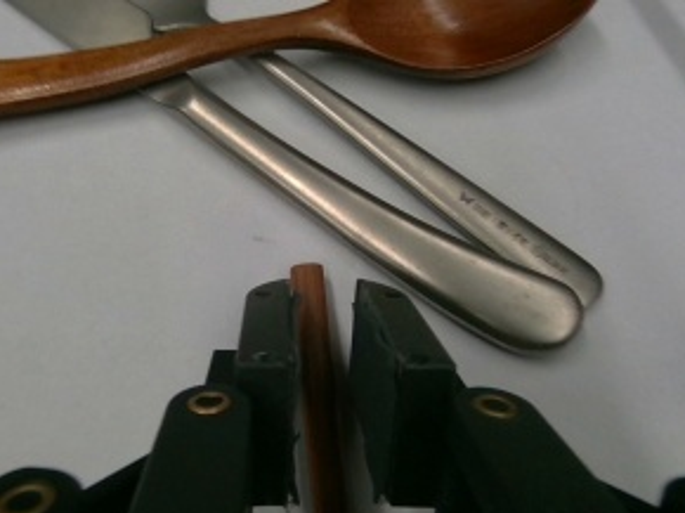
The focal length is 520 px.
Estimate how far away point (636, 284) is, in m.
0.118
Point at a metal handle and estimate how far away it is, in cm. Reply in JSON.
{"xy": [509, 303], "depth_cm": 11.2}
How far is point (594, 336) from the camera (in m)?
0.114
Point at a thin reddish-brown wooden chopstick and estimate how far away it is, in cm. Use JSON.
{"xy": [308, 273], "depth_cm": 12.0}
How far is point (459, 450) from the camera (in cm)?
6.4
